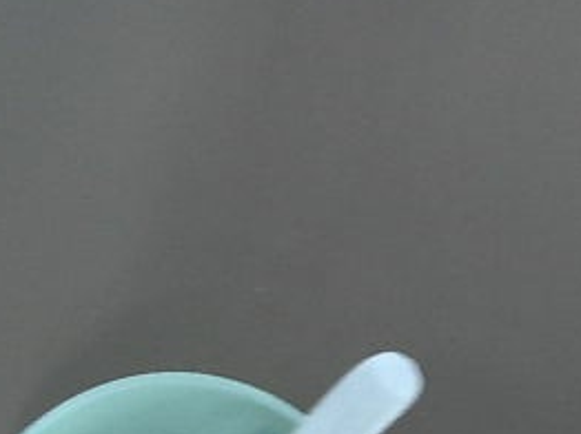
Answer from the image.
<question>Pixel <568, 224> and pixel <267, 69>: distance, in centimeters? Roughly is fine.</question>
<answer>12 cm</answer>
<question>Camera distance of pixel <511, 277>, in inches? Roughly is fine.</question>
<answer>13 in</answer>
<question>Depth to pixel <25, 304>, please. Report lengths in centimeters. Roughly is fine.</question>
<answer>36 cm</answer>
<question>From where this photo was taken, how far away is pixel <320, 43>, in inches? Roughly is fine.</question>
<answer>15 in</answer>
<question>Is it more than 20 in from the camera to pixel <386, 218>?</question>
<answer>no</answer>
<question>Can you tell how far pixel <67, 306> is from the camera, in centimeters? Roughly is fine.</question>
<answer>36 cm</answer>
